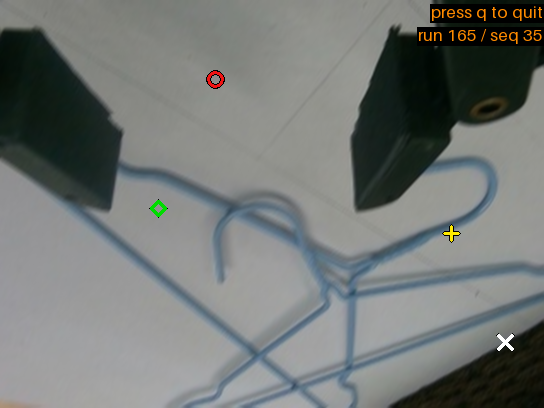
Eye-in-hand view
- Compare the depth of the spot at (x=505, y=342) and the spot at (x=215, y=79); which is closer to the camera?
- the spot at (x=215, y=79)
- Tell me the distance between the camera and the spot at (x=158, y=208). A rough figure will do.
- 196 mm
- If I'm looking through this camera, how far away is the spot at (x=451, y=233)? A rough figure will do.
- 230 mm
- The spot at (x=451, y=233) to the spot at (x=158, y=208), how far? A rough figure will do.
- 176 mm
